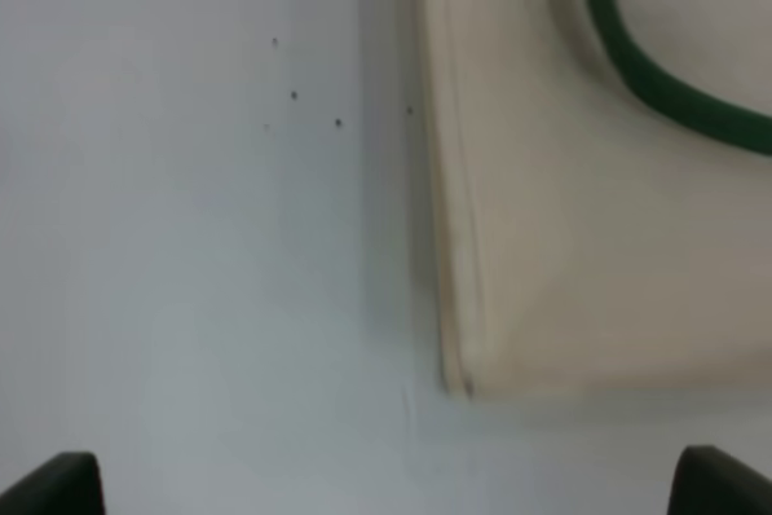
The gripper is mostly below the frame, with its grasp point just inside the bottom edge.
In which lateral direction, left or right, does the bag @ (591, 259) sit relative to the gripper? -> right
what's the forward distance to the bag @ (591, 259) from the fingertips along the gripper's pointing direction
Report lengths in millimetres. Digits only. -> 213
